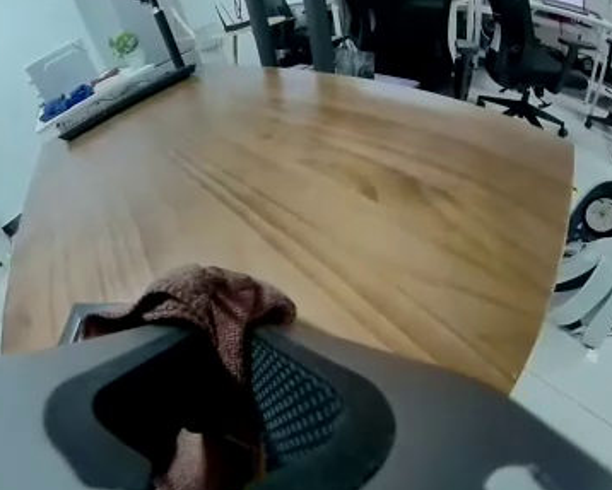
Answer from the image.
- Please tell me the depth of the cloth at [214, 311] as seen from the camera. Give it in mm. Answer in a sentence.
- The z-distance from the camera to the cloth at [214, 311] is 99 millimetres.
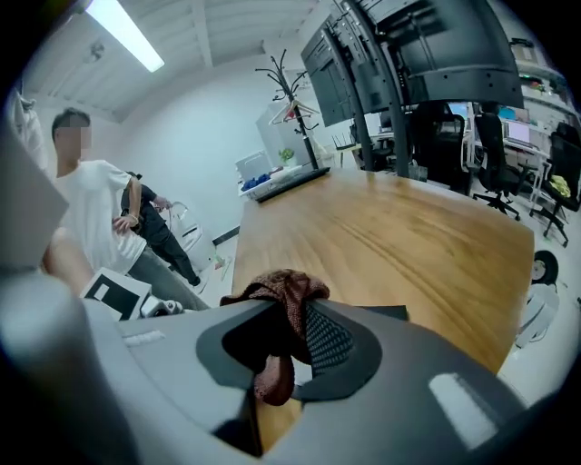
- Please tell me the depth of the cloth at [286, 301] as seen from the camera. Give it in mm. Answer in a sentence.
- The z-distance from the camera to the cloth at [286, 301] is 96 millimetres.
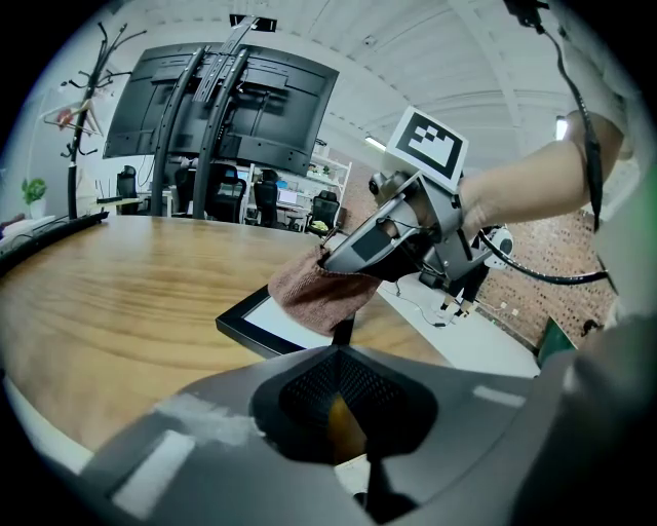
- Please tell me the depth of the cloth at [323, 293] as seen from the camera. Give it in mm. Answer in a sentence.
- The z-distance from the camera to the cloth at [323, 293] is 133 millimetres.
